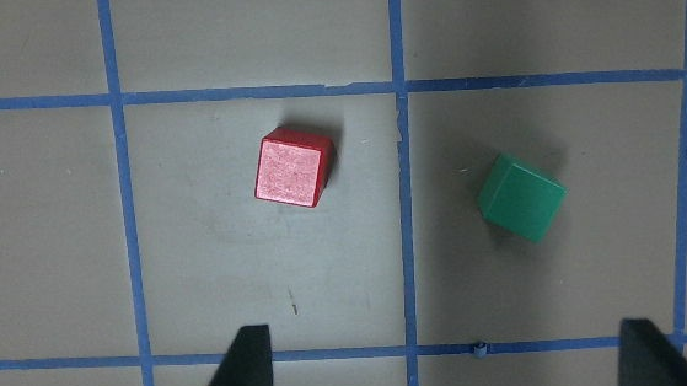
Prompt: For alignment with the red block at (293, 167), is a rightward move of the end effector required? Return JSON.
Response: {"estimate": false}

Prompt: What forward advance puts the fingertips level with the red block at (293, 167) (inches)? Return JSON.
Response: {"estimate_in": 10.8}

